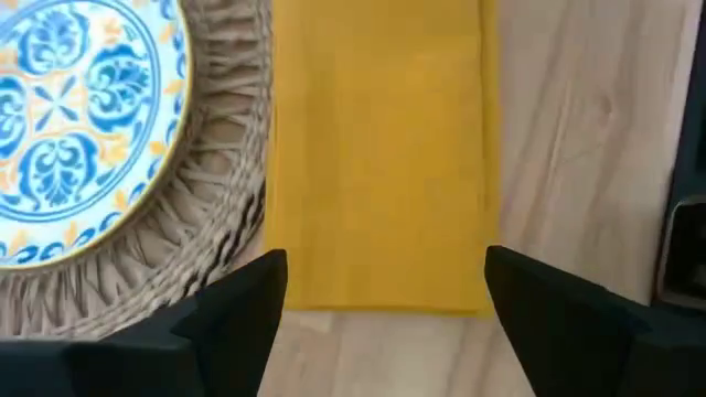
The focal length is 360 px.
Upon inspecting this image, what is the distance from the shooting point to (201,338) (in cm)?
5.8

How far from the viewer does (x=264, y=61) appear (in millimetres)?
210

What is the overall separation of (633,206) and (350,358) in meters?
0.155

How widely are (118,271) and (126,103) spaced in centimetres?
10.1

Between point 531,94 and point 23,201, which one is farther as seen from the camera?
point 23,201

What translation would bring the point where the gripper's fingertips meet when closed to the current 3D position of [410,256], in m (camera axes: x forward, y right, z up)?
(0.069, 0.017, -0.008)

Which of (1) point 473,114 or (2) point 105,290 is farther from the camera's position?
(2) point 105,290

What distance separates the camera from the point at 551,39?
18.4 centimetres

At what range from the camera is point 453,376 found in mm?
171

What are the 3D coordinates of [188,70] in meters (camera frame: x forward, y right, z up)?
(0.196, -0.093, 0.073)

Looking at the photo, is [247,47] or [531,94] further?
[247,47]

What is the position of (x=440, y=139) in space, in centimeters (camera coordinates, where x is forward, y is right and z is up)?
(18.0, 4.3, 3.1)

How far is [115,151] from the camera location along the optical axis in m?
0.210

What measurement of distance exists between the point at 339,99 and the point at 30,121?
0.202 meters

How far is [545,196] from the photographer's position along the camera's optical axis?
174 millimetres

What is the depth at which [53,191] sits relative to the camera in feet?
0.701

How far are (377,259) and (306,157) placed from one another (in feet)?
0.217

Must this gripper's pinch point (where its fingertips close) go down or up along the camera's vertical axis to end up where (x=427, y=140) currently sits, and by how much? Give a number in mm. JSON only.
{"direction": "up", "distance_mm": 50}

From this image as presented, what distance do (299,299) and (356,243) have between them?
1.70 inches

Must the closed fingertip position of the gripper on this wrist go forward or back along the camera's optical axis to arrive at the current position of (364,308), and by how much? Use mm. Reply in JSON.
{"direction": "forward", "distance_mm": 73}

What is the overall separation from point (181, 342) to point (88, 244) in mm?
181

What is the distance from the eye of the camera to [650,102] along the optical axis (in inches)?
6.71

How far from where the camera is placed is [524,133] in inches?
7.08

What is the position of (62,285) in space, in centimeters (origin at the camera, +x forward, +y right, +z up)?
(21.5, -17.9, -5.1)

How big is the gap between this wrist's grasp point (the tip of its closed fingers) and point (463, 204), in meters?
0.082
